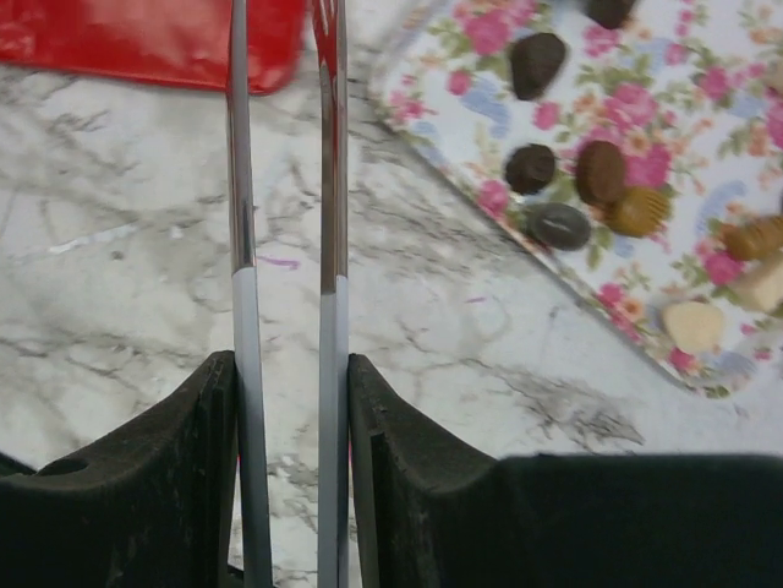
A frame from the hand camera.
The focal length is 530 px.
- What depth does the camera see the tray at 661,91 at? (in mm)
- That's 300 millimeters.
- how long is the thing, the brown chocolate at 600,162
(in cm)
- Maybe 3.6 centimeters.
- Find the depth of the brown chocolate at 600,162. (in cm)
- 29.4 centimeters or so.
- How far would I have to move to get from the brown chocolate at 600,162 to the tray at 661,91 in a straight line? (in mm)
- About 58 millimeters.
